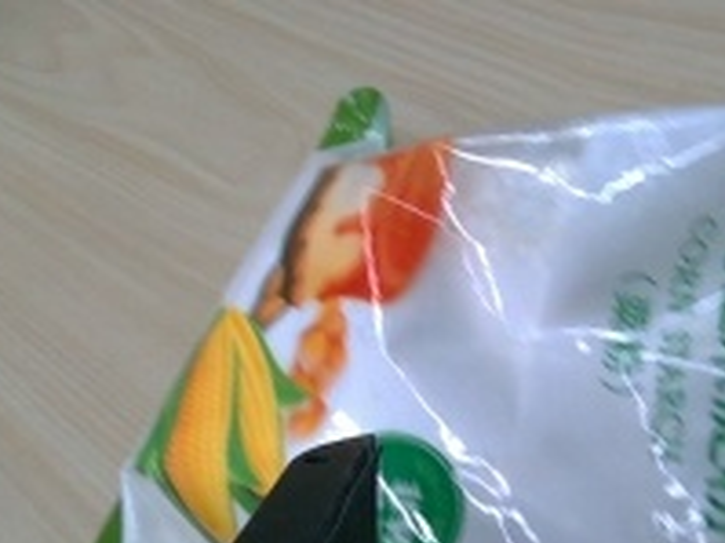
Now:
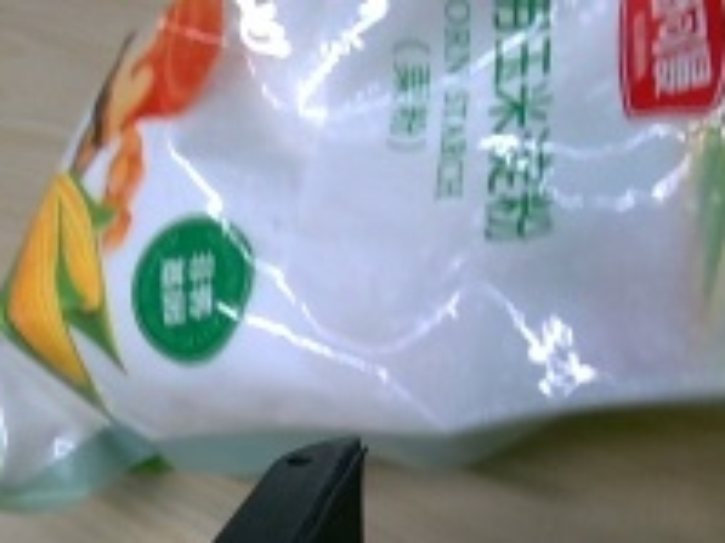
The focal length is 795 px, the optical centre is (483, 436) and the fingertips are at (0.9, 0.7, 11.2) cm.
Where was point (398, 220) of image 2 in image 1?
[614, 478]
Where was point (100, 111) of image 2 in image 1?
[291, 257]
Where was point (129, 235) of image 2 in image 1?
[322, 428]
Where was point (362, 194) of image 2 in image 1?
[577, 438]
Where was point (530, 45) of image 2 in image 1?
out of view
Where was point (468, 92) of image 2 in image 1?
[689, 334]
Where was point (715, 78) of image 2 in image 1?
out of view
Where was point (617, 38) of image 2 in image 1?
out of view
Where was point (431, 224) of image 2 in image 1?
[649, 489]
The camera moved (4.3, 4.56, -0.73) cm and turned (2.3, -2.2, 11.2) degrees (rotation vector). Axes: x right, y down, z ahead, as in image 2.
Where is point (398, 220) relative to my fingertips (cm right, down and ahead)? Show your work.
Same point in image 1: (614, 478)
Lens distortion: small
With the camera's turn undone = (614, 478) rotated by (-2.3, 2.2, -11.2) degrees = (655, 481)
Shift in y = 481 - 220 = 261 px
Pixels from centre = 481 - 436 = 45 px
Depth = (focal length · move down - pixels from centre · move ahead) / shift = (795 · 4.56 - 45 · (-0.73)) / 261 = (3625.2 - (-32.85)) / 261 = 3658.05 / 261 = 14.0 cm
Right of the camera = (x - centre x) · depth / focal length = (398 - 483) · 14.0 / 795 = -1.5 cm
Down from the camera = (y - centre y) · depth / focal length = (220 - 436) · 14.0 / 795 = -3.8 cm
From the fingertips = (right, down, depth) - fingertips = (-1.5, -3.8, 14.0) - (0.9, 0.7, 11.2) = (-2.4, -4.5, 2.8) cm
Would the fingertips close on that exact spot? no
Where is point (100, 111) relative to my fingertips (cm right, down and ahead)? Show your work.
Same point in image 1: (291, 257)
Lens distortion: small
With the camera's turn undone = (291, 257) rotated by (-2.3, 2.2, -11.2) degrees = (297, 328)
Shift in y = 328 - 111 = 217 px
Pixels from centre = 328 - 436 = -108 px
Depth = (focal length · move down - pixels from centre · move ahead) / shift = (795 · 4.56 - (-108) · (-0.73)) / 217 = (3625.2 - 78.84) / 217 = 3546.36 / 217 = 16.3 cm
Right of the camera = (x - centre x) · depth / focal length = (100 - 483) · 16.3 / 795 = -7.9 cm
Down from the camera = (y - centre y) · depth / focal length = (111 - 436) · 16.3 / 795 = -6.7 cm
From the fingertips = (right, down, depth) - fingertips = (-7.9, -6.7, 16.3) - (0.9, 0.7, 11.2) = (-8.8, -7.4, 5.1) cm
Would the fingertips close on that exact spot? no
